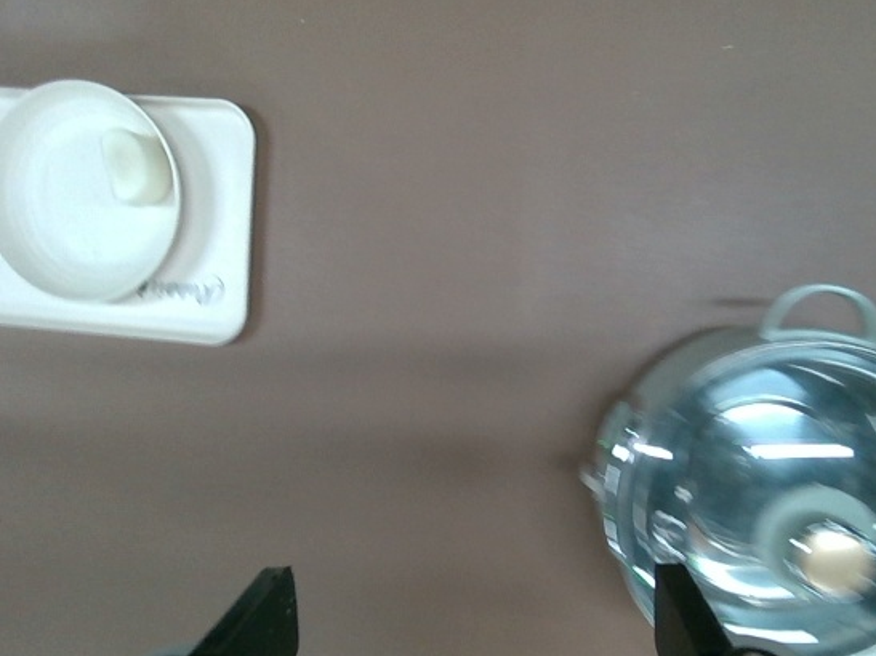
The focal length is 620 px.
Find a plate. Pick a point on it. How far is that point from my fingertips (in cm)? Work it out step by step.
Where the fingertips would meet: at (475, 576), depth: about 16.4 cm
Plate: at (87, 232), depth: about 58.1 cm
Ahead = object depth - fingertip depth = 58.1 - 16.4 = 41.7 cm
Right of the fingertips: about -39.6 cm
Down from the fingertips: about -17.2 cm
Straight-line distance = sqrt(ahead^2 + right^2 + down^2) = sqrt(41.7^2 + (-39.6)^2 + (-17.2)^2) = 60.0 cm
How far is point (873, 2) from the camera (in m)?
0.484
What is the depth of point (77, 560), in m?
0.613
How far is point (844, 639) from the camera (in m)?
0.437
